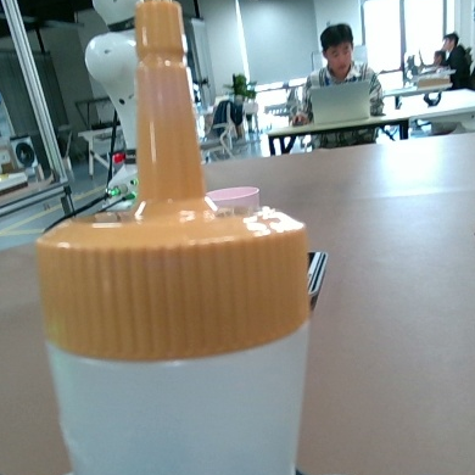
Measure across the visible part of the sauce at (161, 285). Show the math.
True size ~ 4.8 cm
Edges: (40, 285), (307, 285)
Size in the image = 307 - 40 = 267 px
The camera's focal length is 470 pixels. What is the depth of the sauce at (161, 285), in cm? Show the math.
Depth = focal length * true size / size in the image = 470 * 4.8 / 267 = 8.4 cm
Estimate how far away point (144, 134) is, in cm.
8.9
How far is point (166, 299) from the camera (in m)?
0.07
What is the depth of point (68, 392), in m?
0.09
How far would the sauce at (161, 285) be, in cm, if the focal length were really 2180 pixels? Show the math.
Depth = focal length * true size / size in the image = 2180 * 4.8 / 267 = 39.2 cm
